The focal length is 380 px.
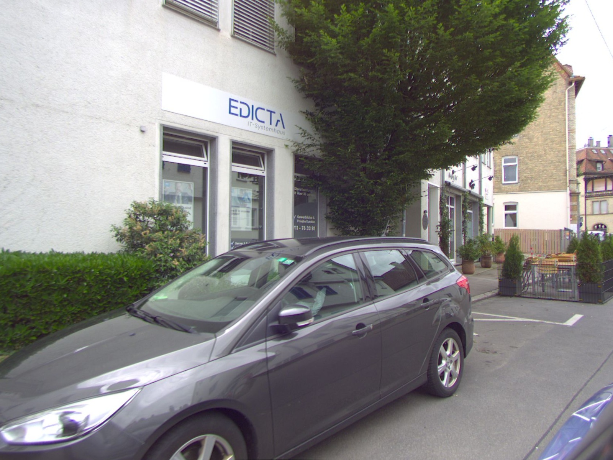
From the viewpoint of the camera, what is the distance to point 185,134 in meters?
6.60

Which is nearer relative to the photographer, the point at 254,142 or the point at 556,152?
the point at 254,142

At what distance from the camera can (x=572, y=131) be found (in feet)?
90.5

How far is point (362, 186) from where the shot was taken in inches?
322

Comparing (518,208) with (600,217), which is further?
(600,217)

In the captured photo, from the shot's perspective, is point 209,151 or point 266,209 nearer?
point 209,151

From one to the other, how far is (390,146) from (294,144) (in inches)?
85.0

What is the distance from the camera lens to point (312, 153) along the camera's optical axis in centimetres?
848

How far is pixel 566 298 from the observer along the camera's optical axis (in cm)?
897

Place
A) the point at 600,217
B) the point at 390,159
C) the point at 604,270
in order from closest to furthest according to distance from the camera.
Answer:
the point at 390,159, the point at 604,270, the point at 600,217

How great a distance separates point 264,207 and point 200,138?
6.27 ft

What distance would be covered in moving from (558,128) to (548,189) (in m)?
4.13

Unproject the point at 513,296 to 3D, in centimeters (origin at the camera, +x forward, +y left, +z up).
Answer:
(931, -482, -150)

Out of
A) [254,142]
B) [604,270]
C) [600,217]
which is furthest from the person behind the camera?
[600,217]

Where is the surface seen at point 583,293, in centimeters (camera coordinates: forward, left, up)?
(870, -597, -132)

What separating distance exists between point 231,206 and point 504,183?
90.8 ft

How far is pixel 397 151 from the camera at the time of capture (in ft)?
26.0

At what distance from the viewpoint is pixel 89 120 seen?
5302 millimetres

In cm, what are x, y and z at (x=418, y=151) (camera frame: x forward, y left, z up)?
(781, -223, 152)

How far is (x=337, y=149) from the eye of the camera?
8814 millimetres

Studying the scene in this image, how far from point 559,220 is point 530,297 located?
73.6ft

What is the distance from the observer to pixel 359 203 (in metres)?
8.17

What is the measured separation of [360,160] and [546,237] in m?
22.1
